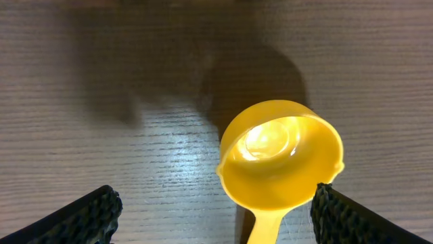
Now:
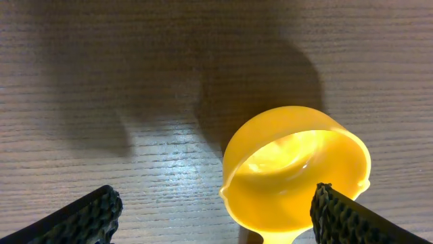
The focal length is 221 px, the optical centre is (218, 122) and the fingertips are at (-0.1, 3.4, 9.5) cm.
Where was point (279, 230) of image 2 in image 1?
[269, 209]
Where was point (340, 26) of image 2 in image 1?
[317, 34]
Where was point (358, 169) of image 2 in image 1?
[335, 153]
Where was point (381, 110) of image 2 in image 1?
[357, 106]
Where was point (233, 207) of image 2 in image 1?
[229, 186]
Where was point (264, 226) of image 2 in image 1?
[256, 206]
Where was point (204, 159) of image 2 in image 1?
[204, 148]
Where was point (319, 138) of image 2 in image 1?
[303, 128]
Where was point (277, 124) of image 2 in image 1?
[265, 112]
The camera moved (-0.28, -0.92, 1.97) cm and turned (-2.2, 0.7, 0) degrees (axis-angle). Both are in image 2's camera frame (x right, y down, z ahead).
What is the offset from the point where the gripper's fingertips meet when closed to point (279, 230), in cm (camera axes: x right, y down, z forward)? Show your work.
Same point in image 1: (269, 209)
Lens distortion: small
Without the rotation = (269, 209) rotated by (2.2, -0.7, 0) degrees = (265, 199)
Disparity in y = 199 - 230 = -31 px
Pixels from centre = 199 - 122 = 77 px
Depth = (focal length * move down - pixels from centre * move ahead) / disparity = (221 * (-0.92) - 77 * 1.97) / (-31) = (-203.32 - 151.69) / (-31) = -355.01 / (-31) = 11.5 cm
Right of the camera = (x - centre x) * depth / focal length = (279 - 218) * 11.5 / 221 = 3.2 cm
Down from the camera = (y - centre y) * depth / focal length = (230 - 122) * 11.5 / 221 = 5.6 cm
From the fingertips = (right, down, depth) - fingertips = (3.2, 5.6, 11.5) - (-0.1, 3.4, 9.5) = (3.3, 2.2, 2.0) cm
Would closing now pinch that exact spot? no
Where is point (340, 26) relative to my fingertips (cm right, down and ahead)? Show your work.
Same point in image 1: (317, 34)
Lens distortion: small
Without the rotation = (317, 34) rotated by (2.2, -0.7, 0) degrees = (315, 25)
Disparity in x = 315 - 340 = -25 px
Pixels from centre = 315 - 218 = 97 px
Depth = (focal length * move right - pixels from centre * move ahead) / disparity = (221 * (-0.28) - 97 * 1.97) / (-25) = (-61.88 - 191.09) / (-25) = -252.97 / (-25) = 10.1 cm
Right of the camera ≈ 5.7 cm
Down from the camera ≈ -4.5 cm
From the fingertips = (right, down, depth) - fingertips = (5.7, -4.5, 10.1) - (-0.1, 3.4, 9.5) = (5.8, -7.9, 0.6) cm
Would closing now pinch that exact spot? no
